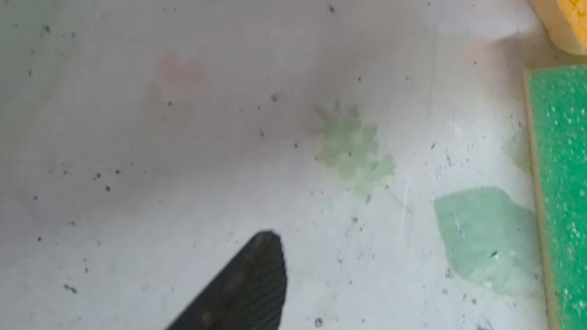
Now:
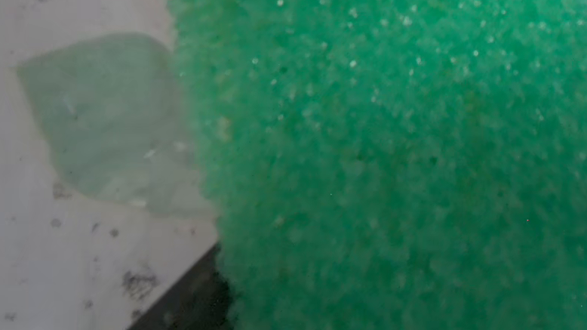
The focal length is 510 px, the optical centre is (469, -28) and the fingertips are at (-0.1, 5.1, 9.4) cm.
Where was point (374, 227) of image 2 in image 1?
out of view
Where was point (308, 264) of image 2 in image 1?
out of view
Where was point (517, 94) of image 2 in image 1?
out of view
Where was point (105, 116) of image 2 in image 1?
[475, 232]
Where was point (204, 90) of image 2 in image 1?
[560, 232]
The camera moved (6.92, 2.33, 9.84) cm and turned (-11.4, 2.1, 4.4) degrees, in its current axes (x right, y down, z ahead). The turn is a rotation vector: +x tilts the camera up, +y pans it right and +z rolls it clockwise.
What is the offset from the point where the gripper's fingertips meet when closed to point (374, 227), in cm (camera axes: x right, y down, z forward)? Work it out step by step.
Same point in image 1: out of view, so can't triangulate
Depth ≈ 8.0 cm
Right of the camera ≈ -1.5 cm
Down from the camera ≈ 3.7 cm
Offset = (right, down, depth) − fingertips = (-1.5, 3.7, 8.0) − (-0.1, 5.1, 9.4) = (-1.4, -1.4, -1.4) cm
Between the fingers? no
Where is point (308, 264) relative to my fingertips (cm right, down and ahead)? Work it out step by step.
Same point in image 1: out of view, so can't triangulate
Depth ≈ 7.9 cm
Right of the camera ≈ -2.5 cm
Down from the camera ≈ 4.2 cm
Offset = (right, down, depth) − fingertips = (-2.5, 4.2, 7.9) − (-0.1, 5.1, 9.4) = (-2.4, -0.9, -1.5) cm
Between the fingers? maybe
